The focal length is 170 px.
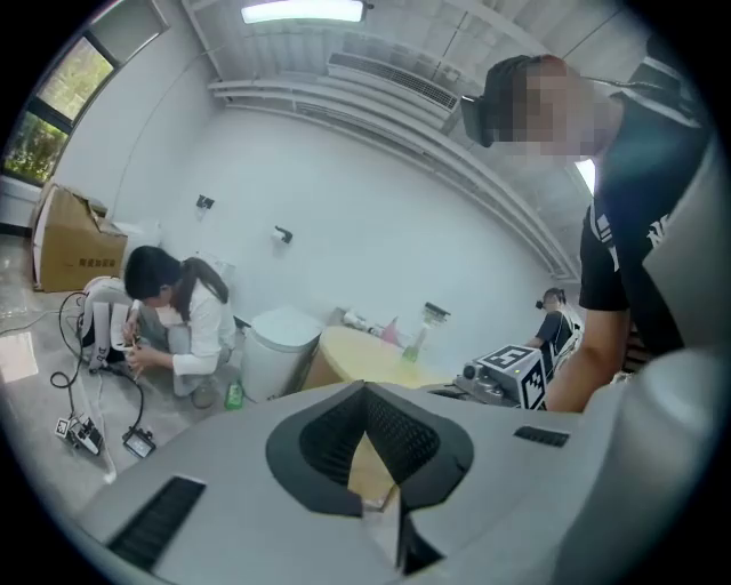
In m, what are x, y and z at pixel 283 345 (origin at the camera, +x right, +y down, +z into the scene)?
(-0.373, 0.245, 0.748)

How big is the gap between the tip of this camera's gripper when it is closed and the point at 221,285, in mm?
754

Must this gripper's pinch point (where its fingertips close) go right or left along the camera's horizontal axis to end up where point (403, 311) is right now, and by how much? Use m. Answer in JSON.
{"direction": "right", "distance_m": 0.376}

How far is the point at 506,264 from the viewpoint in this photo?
1768 millimetres

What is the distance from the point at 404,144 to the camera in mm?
1423

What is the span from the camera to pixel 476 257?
5.606 ft

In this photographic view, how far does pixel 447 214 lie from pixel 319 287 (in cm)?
149.8

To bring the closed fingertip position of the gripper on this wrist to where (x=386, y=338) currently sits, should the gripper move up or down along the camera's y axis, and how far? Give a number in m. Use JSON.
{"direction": "down", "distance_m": 0.247}

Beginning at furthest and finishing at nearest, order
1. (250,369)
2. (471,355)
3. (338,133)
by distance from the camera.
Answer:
(471,355) → (338,133) → (250,369)

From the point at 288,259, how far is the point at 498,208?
7.569 ft

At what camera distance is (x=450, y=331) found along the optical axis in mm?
1731

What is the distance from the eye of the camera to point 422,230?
161.0cm

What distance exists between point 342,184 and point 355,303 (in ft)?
3.723

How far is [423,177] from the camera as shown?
157.0 cm

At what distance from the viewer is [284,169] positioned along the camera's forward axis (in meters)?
1.389

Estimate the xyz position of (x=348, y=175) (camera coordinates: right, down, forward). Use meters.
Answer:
(-0.145, -1.132, 1.476)

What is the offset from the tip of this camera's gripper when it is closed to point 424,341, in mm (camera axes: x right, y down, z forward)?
(223, 131, 523)

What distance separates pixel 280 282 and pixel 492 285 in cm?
227.9

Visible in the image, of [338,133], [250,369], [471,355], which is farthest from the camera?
[471,355]

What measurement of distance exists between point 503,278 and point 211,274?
2.594m

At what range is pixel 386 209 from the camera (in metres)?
1.551

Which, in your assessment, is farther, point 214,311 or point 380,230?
point 380,230

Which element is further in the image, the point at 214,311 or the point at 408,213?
the point at 408,213

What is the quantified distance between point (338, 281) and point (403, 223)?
0.836 meters

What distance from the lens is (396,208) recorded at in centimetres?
156.2

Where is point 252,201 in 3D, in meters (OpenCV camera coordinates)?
(-1.057, -0.873, 1.375)

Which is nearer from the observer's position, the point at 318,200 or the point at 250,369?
the point at 250,369
